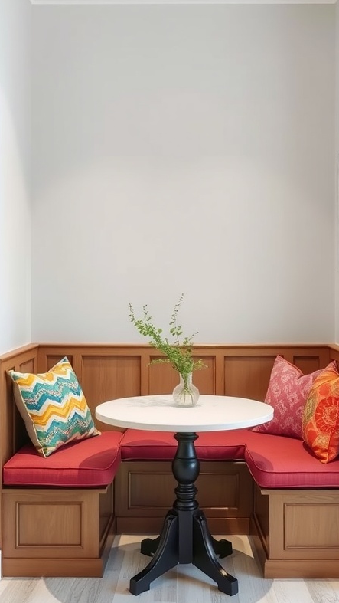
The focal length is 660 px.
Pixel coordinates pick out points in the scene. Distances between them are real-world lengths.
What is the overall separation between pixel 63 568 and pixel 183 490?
2.11 feet

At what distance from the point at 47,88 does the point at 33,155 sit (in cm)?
38

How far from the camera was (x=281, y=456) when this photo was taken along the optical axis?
3.03 meters

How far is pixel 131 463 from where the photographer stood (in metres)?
3.45

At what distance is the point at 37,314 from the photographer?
373cm

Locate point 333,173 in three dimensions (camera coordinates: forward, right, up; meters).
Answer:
(3.68, 0.92, 0.72)

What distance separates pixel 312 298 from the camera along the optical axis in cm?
370

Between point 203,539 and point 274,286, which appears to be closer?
point 203,539

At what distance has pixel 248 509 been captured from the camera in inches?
137

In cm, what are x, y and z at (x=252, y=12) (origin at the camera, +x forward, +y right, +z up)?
(367, 46, 161)

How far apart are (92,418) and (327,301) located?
148cm

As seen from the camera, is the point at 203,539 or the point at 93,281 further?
the point at 93,281

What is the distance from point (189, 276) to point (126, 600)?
1.71 m

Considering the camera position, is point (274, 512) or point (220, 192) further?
point (220, 192)

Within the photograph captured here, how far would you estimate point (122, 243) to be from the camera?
372 cm

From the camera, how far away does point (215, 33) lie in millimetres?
3680

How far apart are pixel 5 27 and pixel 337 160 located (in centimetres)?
185

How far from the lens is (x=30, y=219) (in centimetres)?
371

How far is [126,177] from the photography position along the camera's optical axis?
12.2 ft

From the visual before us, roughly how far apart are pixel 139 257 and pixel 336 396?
4.46ft

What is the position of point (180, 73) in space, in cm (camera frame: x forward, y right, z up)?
(369, 6, 127)
